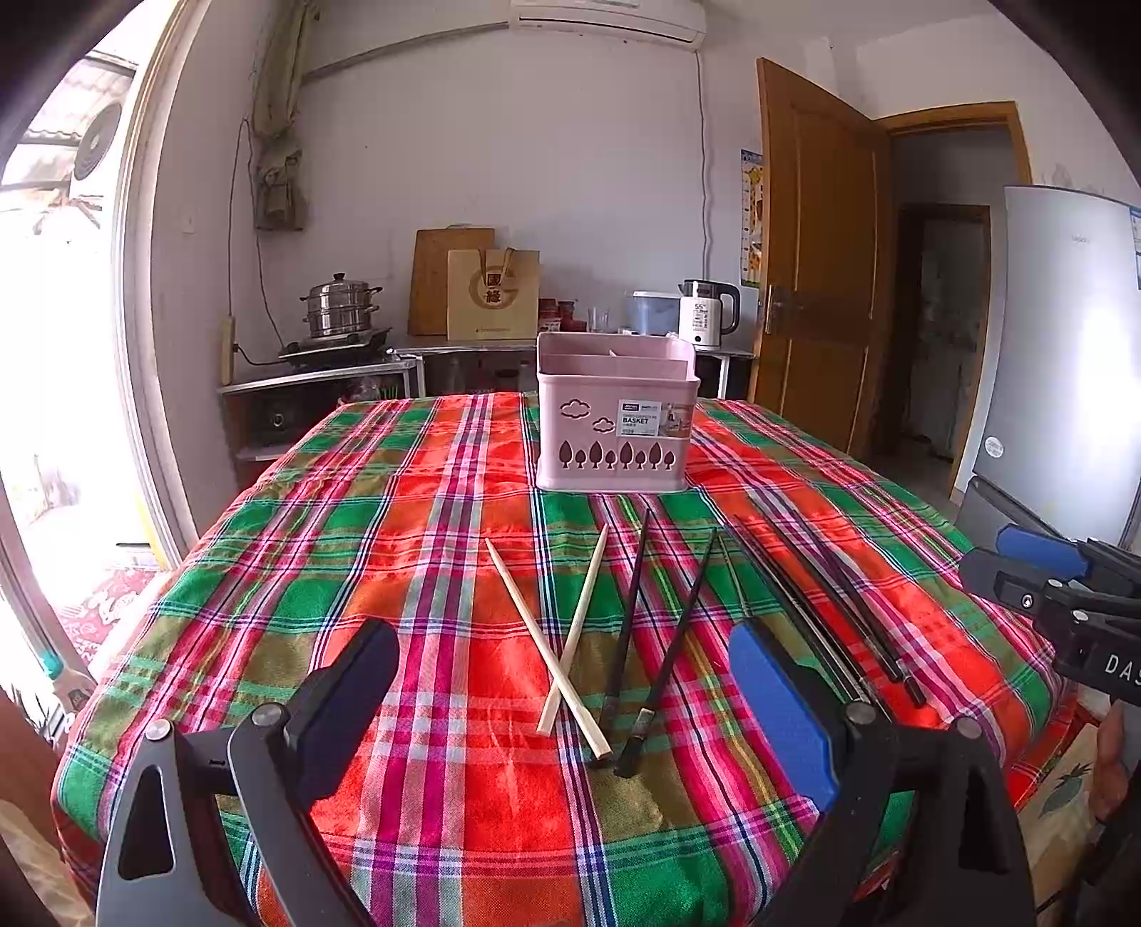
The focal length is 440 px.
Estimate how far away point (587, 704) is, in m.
0.20
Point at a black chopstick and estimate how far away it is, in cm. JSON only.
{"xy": [632, 754], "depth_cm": 17.2}
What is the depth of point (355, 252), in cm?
142.1
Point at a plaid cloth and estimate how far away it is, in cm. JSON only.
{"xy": [461, 816], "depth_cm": 14.1}
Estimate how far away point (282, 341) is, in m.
1.50
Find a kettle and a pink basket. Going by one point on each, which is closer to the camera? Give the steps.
Kettle: pixel (703, 307), depth ≈ 129.1 cm
Pink basket: pixel (615, 397), depth ≈ 38.0 cm
Comparison: 38.0 < 129.1
Closer: pink basket
